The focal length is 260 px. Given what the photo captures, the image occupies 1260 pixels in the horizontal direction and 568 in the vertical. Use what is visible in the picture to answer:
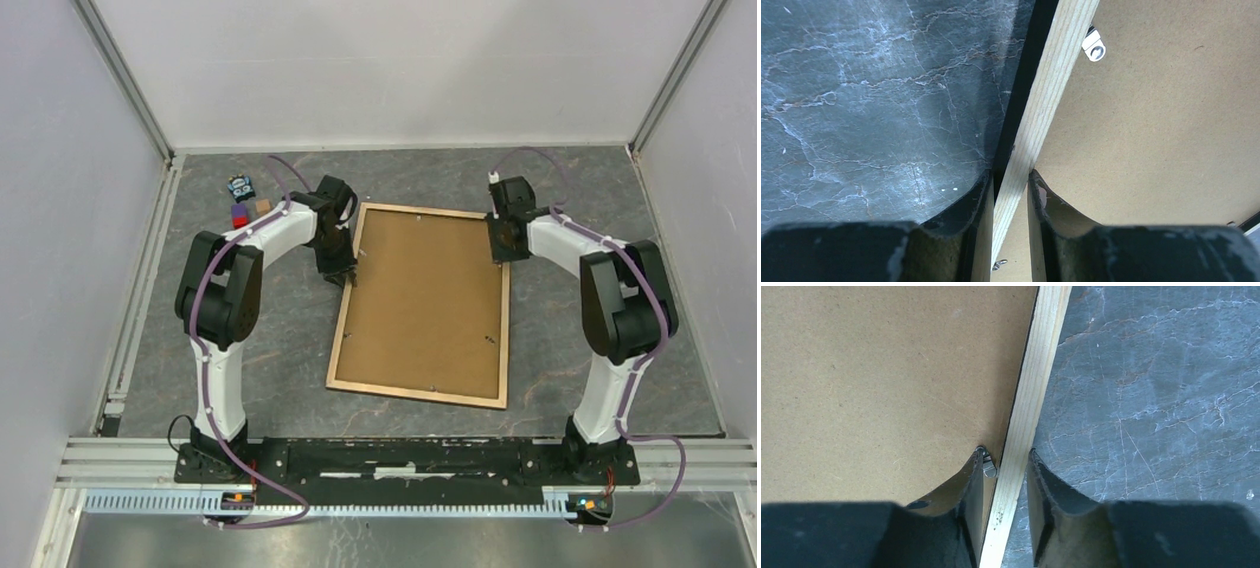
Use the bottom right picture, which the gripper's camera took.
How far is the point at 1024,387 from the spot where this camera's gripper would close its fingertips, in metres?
0.04

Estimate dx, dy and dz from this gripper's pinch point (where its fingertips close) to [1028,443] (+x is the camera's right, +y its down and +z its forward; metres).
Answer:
(0.012, -0.008, -0.007)

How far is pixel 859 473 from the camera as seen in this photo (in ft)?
0.49

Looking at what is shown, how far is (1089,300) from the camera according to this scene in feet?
0.46

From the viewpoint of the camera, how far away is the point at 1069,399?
0.16m

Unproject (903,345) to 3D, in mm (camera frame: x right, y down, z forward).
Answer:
(-53, -42, 128)

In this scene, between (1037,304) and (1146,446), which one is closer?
(1037,304)

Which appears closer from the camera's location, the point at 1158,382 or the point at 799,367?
the point at 799,367

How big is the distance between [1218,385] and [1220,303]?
1.97 inches

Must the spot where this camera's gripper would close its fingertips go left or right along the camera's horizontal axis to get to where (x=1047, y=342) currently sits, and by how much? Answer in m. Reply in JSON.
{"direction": "right", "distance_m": 0.020}

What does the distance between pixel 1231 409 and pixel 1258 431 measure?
0.03 m

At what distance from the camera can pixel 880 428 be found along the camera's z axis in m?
0.14

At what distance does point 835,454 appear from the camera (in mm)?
144

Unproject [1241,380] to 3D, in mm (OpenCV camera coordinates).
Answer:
(152, -31, 165)

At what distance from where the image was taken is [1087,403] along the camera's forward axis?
0.524 ft

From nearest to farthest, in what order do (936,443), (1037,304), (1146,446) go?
(1037,304), (936,443), (1146,446)

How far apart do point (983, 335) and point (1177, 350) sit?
0.12 metres

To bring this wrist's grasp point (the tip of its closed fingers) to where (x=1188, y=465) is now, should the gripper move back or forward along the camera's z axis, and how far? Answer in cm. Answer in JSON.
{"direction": "forward", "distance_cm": 3.5}

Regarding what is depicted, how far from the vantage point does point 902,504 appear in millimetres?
160

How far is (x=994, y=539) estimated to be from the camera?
164mm

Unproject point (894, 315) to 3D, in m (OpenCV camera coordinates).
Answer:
(-0.056, -0.055, 0.123)

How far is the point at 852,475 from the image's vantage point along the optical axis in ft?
0.49

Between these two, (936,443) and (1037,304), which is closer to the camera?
(1037,304)

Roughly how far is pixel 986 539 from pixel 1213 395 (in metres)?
0.18

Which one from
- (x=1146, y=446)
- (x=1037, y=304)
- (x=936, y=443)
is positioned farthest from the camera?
(x=1146, y=446)

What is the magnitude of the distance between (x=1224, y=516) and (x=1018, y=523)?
0.542 ft

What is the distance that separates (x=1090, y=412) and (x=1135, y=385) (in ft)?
0.11
